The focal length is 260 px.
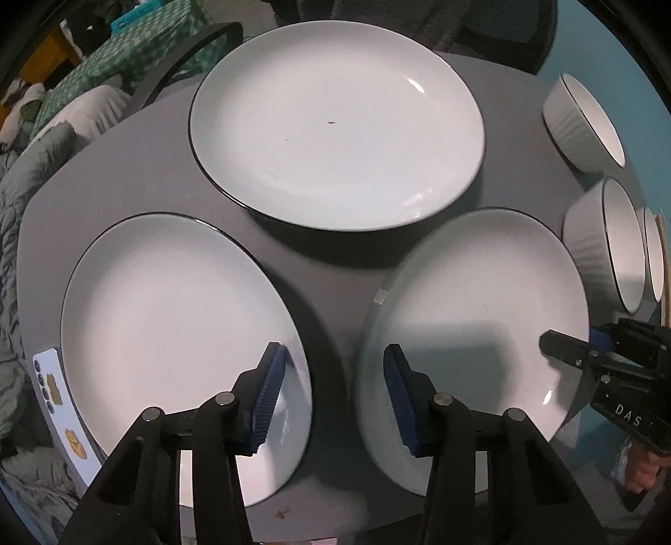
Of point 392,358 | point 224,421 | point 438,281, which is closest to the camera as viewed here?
point 224,421

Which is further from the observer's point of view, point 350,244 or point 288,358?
point 350,244

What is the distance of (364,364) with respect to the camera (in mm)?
106

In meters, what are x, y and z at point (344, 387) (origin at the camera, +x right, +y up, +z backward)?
(0.005, -0.059, -0.122)

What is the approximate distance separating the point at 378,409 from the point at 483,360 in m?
0.066

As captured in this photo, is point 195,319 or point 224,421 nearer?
point 224,421

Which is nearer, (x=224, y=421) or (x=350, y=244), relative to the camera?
(x=224, y=421)

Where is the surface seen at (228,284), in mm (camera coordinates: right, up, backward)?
(-50, -5, -113)

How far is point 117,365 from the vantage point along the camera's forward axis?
0.106m

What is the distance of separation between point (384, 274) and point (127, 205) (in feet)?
0.544

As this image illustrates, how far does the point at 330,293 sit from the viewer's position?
4.94 inches

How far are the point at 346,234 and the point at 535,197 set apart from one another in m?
0.145

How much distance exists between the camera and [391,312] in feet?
0.370

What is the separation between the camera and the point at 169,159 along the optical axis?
12.8cm

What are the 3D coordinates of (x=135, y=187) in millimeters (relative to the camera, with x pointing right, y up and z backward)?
(-131, 57, -125)

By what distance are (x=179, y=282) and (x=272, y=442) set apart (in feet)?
0.301

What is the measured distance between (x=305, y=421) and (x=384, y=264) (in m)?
0.084

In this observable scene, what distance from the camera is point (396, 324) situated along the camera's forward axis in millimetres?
114

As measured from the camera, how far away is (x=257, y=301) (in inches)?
4.33

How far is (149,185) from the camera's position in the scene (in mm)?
126

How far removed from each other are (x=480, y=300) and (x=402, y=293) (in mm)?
48

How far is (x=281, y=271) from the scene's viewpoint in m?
0.125

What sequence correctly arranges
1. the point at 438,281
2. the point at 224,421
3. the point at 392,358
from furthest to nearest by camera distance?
the point at 438,281, the point at 392,358, the point at 224,421
